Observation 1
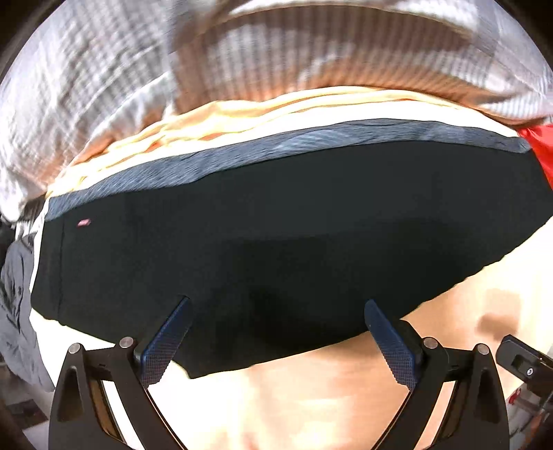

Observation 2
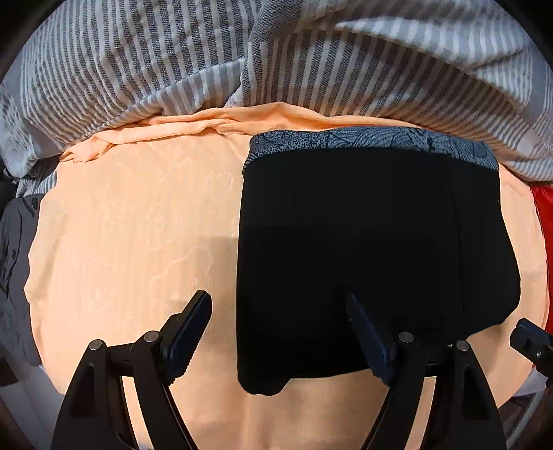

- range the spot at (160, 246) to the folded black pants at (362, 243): 0.199 metres
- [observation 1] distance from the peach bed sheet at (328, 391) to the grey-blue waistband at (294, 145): 0.190 metres
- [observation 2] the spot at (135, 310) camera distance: 0.192 metres
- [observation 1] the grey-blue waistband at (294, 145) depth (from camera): 0.167 metres
